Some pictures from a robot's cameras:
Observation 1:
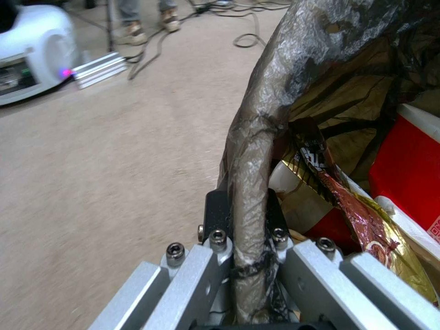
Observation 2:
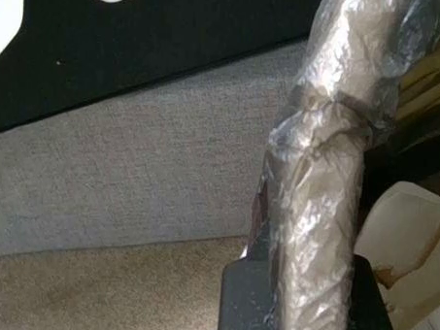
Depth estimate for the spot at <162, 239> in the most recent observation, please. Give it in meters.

0.581

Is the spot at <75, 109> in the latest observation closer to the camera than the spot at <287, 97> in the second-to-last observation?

No

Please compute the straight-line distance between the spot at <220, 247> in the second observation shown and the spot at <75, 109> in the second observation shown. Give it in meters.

0.204

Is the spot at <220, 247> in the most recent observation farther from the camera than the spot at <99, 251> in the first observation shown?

Yes

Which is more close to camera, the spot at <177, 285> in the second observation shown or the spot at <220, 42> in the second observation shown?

spot at <220, 42> in the second observation shown

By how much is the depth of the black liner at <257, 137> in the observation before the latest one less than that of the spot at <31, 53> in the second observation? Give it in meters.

0.319

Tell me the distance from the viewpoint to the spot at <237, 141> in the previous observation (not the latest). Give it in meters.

0.109

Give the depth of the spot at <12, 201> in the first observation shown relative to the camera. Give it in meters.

0.478

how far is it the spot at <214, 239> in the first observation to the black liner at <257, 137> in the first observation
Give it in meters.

0.041

